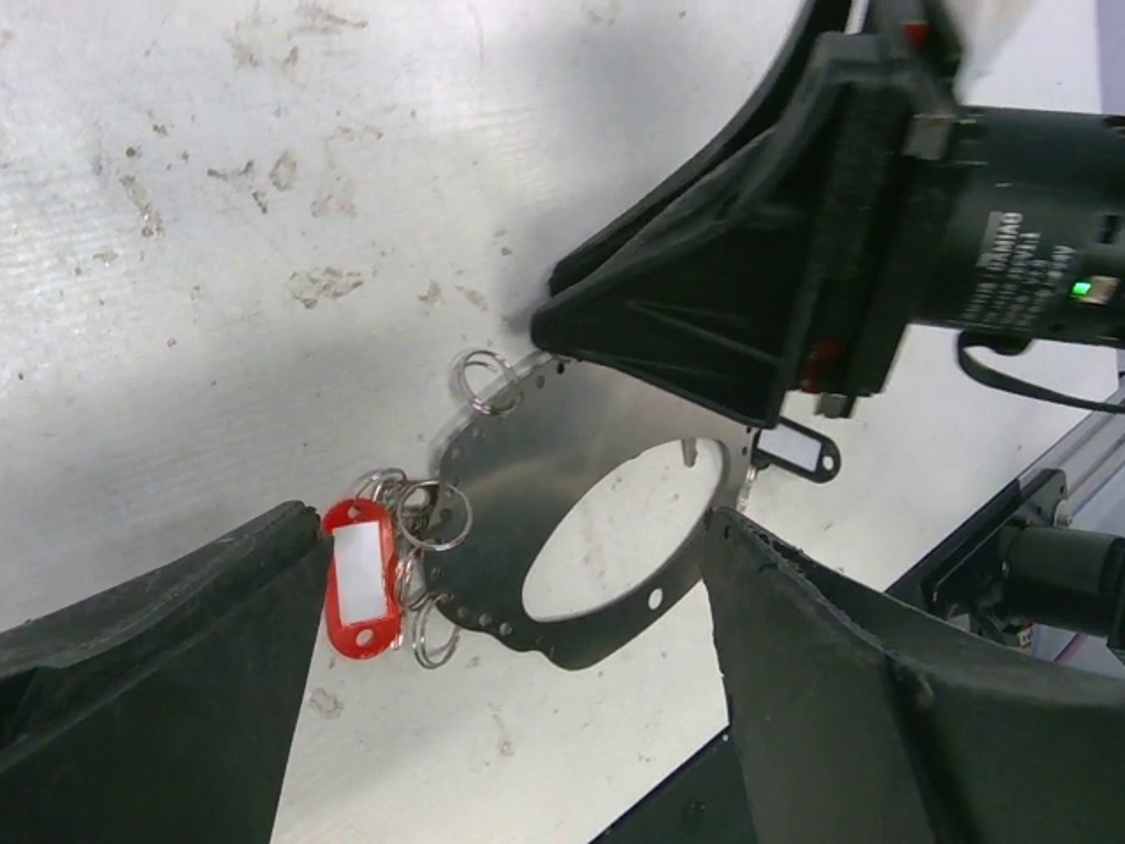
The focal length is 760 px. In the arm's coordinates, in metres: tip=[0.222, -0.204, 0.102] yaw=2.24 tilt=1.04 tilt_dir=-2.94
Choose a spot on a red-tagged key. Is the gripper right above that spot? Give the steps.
Red-tagged key: at (361, 611)
Spot straight below the gripper: (326, 486)
Gap right in the image ≈ 0.011 m
Gap up in the image ≈ -0.038 m
Image right, in the arm's axes = (cos(yaw), sin(yaw)) = (cos(2.24), sin(2.24)) = (-0.620, 0.784)
Image up, in the arm's axes = (-sin(yaw), cos(yaw)) = (-0.784, -0.620)
Move = gap right × image right + gap up × image up = 0.011 × (-0.620, 0.784) + (-0.038) × (-0.784, -0.620) = (0.023, 0.032) m
Goal = tip + move = (0.222, -0.204) + (0.023, 0.032) = (0.245, -0.172) m
Length of the move = √(0.023² + 0.032²) = 0.039 m
Lined up (within 0.02 m)? 0.039 ≥ 0.02, so no
